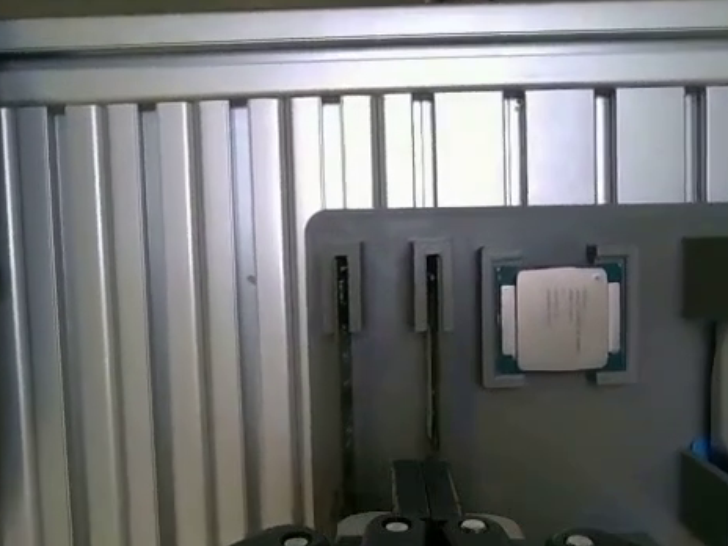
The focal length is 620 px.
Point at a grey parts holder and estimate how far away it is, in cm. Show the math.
Location: (565, 451)
Endpoints: (311, 382), (706, 382)
Size in pixels = 706 - 311 = 395 px
Actual size ≈ 17.2 cm
Depth = focal length · actual size / size in pixels = 620 · 17.2 / 395 = 27.0 cm
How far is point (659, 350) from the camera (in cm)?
26.5
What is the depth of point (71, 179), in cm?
27.3
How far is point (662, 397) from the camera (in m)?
0.266
